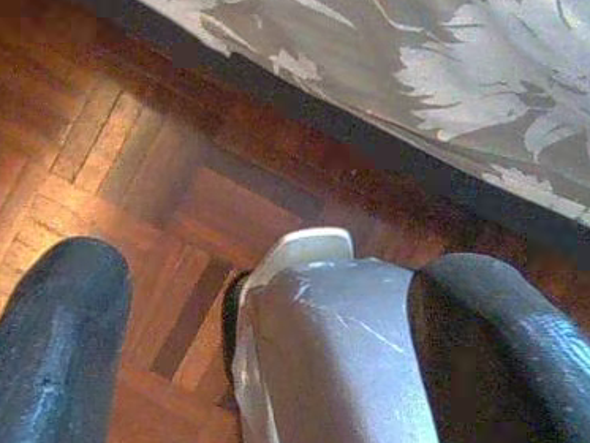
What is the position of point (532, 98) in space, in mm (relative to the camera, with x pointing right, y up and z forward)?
(112, 59, 325)

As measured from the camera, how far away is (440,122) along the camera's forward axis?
0.381 metres

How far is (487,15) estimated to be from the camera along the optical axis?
276 mm

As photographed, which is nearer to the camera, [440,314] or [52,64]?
[440,314]

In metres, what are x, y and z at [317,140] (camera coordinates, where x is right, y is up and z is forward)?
(0.018, 0.078, 0.625)

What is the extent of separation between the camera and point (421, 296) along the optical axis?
4.04 inches

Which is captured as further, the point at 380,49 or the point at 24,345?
the point at 380,49

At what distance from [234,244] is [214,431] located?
0.602 ft

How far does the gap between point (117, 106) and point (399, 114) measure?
0.321 metres

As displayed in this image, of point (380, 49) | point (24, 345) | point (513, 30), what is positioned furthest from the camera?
point (380, 49)

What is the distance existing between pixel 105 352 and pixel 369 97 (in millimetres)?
322

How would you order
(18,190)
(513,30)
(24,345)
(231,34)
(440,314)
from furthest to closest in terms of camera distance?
(18,190) → (231,34) → (513,30) → (440,314) → (24,345)

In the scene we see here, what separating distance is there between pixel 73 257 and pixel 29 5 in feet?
1.927

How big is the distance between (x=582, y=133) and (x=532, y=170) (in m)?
0.068

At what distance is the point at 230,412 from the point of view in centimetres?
61.9

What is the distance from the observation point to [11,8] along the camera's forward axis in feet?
1.933

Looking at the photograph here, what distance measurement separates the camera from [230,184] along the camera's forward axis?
616mm

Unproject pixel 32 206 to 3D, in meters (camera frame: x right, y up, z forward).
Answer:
(-0.253, 0.015, 0.595)

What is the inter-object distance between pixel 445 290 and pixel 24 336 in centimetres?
5.7

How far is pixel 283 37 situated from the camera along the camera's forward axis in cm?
36.3

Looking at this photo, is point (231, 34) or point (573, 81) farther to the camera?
point (231, 34)

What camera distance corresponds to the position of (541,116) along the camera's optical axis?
338mm

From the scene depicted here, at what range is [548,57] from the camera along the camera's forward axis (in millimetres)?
287
